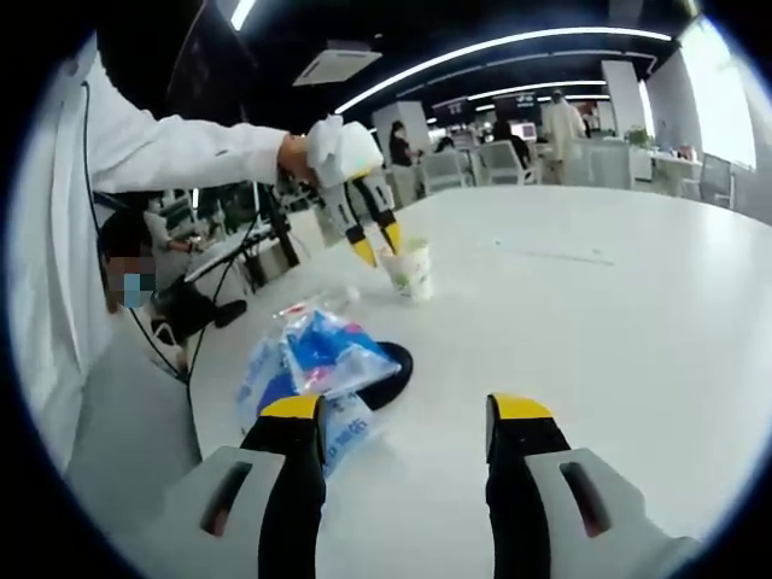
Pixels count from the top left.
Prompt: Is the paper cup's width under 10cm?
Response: yes

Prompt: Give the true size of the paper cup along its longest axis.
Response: 8.3cm

